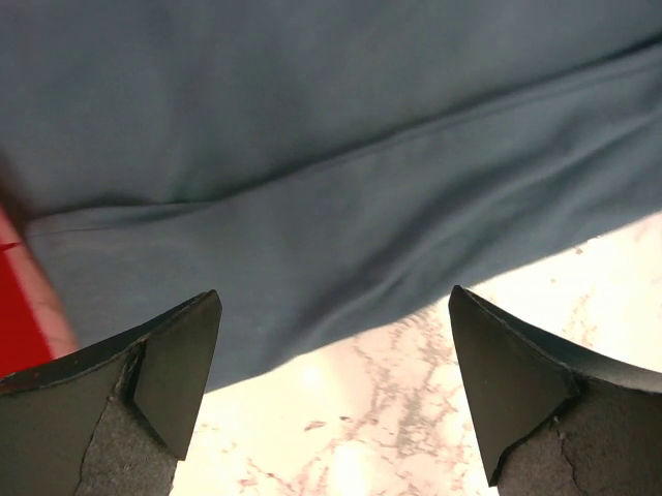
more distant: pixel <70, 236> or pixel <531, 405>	Pixel <70, 236>
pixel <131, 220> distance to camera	0.21 m
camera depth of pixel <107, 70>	0.19 m
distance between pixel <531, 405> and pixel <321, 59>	0.18 m
